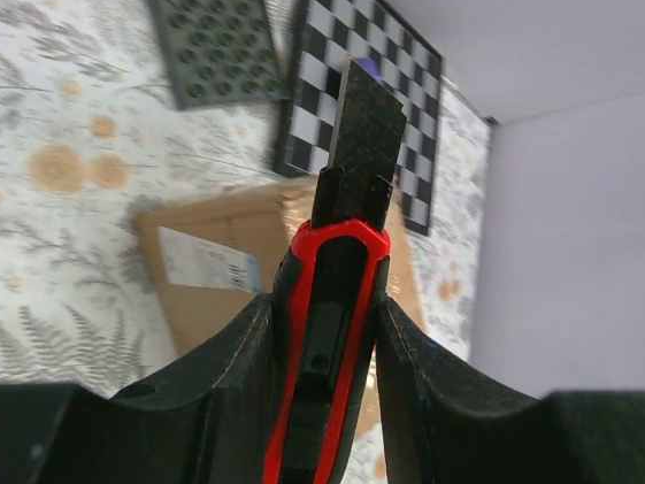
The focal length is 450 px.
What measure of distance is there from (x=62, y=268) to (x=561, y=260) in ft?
2.571

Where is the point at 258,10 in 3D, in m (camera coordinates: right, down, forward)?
(-0.069, -0.249, 0.488)

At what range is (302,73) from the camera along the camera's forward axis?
53.2 centimetres

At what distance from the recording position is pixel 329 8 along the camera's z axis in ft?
1.875

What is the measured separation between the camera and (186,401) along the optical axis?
0.063 m

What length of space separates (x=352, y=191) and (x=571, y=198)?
33.11 inches

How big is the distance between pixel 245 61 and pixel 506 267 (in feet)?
2.113

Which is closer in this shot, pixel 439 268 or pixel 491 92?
pixel 439 268

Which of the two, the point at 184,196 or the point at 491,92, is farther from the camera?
the point at 491,92

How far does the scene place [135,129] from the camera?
0.411 m

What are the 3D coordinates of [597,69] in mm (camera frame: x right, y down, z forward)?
(465, -291, 751)

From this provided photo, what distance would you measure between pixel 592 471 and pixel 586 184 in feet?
3.005

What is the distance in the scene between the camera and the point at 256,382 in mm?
104

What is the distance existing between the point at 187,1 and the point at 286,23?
146 millimetres

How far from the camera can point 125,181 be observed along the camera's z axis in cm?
40.4

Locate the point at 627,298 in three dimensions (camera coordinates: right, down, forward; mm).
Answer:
(501, 93, 723)

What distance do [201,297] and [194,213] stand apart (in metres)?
0.070

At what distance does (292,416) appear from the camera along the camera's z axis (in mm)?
142

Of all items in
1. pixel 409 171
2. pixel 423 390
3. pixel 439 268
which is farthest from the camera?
pixel 439 268

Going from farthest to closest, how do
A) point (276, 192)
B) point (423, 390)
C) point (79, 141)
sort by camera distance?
point (79, 141), point (276, 192), point (423, 390)

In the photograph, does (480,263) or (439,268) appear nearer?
(439,268)

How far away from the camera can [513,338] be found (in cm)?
83.2

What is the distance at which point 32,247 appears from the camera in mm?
351
